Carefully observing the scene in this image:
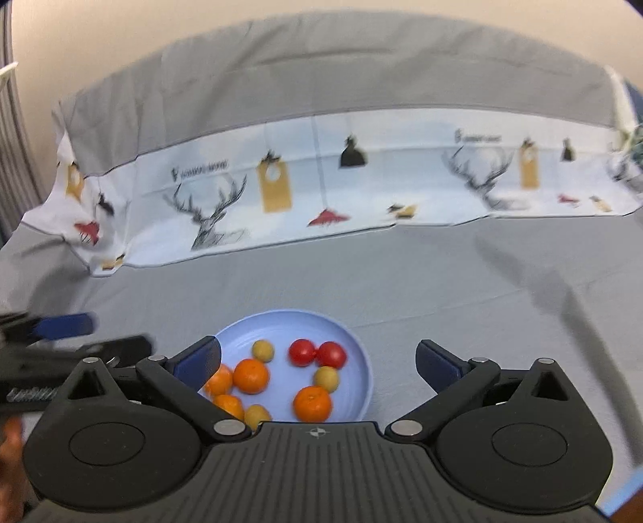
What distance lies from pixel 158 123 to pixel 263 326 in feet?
1.634

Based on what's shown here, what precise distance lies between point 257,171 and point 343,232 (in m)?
0.232

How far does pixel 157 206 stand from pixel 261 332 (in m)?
0.441

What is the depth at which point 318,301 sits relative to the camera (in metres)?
0.414

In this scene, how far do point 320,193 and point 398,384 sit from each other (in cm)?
44.1

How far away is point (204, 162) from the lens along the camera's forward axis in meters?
0.582

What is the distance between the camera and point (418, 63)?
50.5 centimetres

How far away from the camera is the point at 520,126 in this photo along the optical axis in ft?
1.812

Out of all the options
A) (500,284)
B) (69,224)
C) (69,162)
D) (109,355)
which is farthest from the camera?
(69,224)

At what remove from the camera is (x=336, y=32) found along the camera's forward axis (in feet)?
1.562

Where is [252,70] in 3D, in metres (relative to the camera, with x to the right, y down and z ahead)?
(-0.135, -0.404, 0.504)

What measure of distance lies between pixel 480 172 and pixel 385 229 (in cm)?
30.5

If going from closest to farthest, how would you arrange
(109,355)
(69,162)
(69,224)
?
(109,355) → (69,162) → (69,224)

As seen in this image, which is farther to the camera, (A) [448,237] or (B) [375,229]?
(B) [375,229]

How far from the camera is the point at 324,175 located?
23.99 inches

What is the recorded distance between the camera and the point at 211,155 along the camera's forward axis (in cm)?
57.6

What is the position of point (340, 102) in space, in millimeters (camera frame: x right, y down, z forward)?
(44, -339, 544)

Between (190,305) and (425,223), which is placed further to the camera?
(425,223)

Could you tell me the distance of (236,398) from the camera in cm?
27.5

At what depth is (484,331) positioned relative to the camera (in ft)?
1.092

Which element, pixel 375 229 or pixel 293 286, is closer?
pixel 293 286

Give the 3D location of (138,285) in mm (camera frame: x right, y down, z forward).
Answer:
(-328, 29, 479)

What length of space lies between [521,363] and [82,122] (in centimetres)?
98.0
